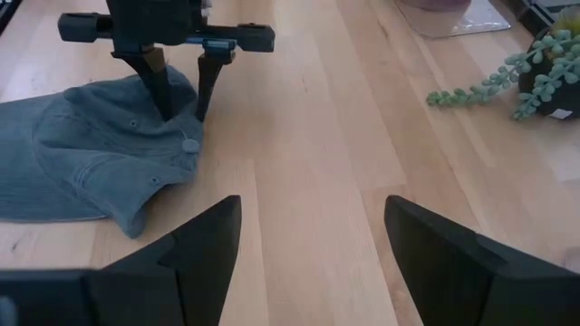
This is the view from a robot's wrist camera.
what's the side-to-side gap from the fingers to the cap at column 91, row 163
Say it as you would aloud.
Left by seventeen centimetres

Distance the end effector must still advance to draw even with the cap at column 91, row 163? Say it as you would aloud.
Twelve centimetres

